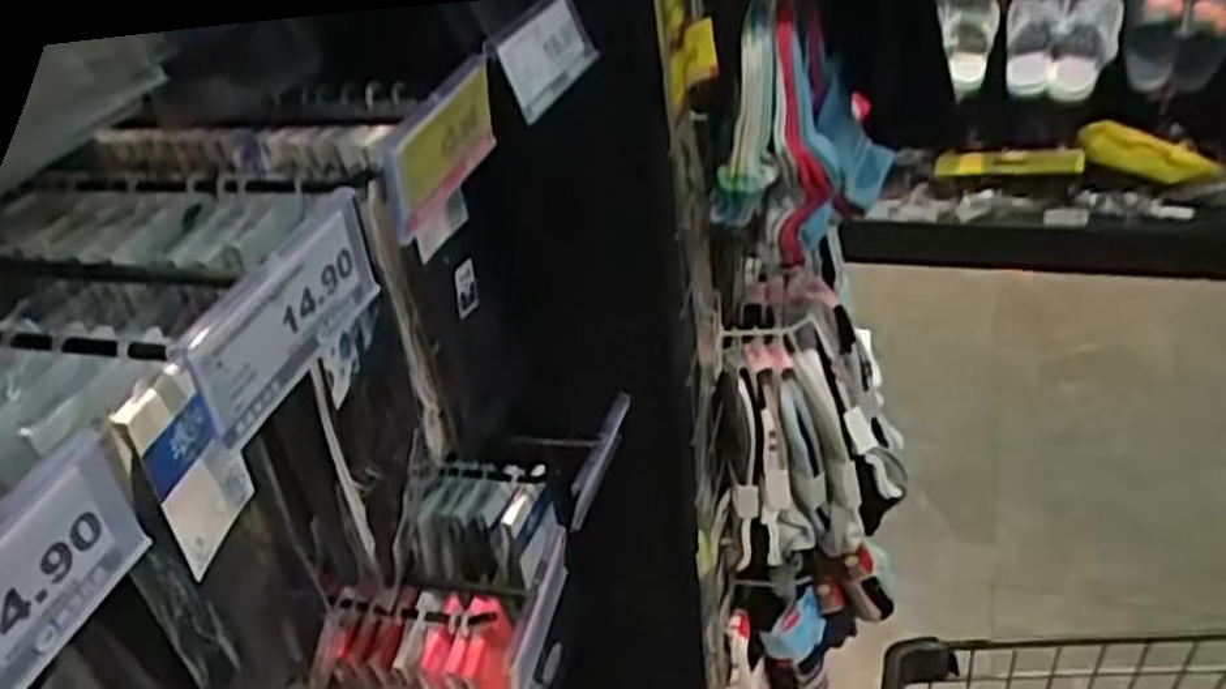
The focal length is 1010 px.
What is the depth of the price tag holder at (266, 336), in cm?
35.3
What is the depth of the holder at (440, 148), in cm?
44.9
